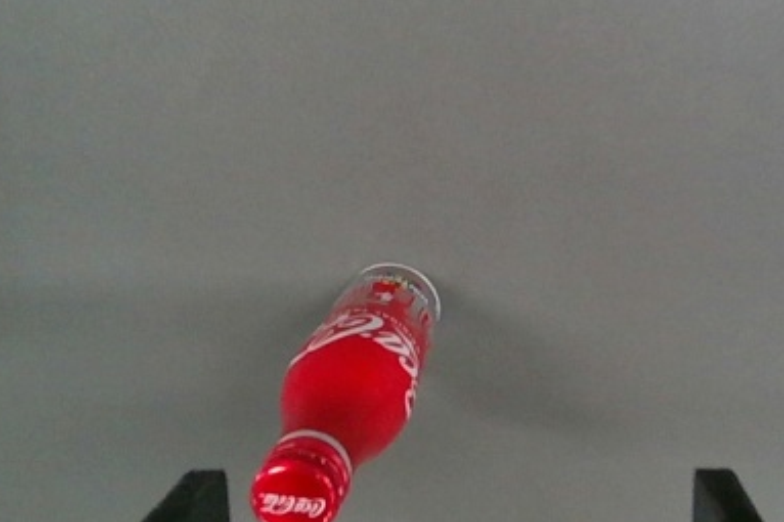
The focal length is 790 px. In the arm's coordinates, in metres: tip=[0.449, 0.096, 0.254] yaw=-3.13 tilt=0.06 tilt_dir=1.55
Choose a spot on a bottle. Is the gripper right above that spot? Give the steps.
Bottle: pixel (346, 404)
Spot straight below the gripper: (487, 219)
Gap right in the image ≈ -0.048 m
Gap up in the image ≈ -0.039 m
Image right, in the arm's axes = (cos(yaw), sin(yaw)) = (cos(-3.13), sin(-3.13)) = (-1.000, -0.012)
Image up, in the arm's axes = (-sin(yaw), cos(yaw)) = (0.012, -1.000)
Move = gap right × image right + gap up × image up = -0.048 × (-1.000, -0.012) + (-0.039) × (0.012, -1.000) = (0.048, 0.040) m
Target = tip + move = (0.449, 0.096) + (0.048, 0.040) = (0.497, 0.136) m
Distance to move = √(0.048² + 0.040²) = 0.062 m
Lined up (within 0.02 m)? 0.062 ≥ 0.02, so no
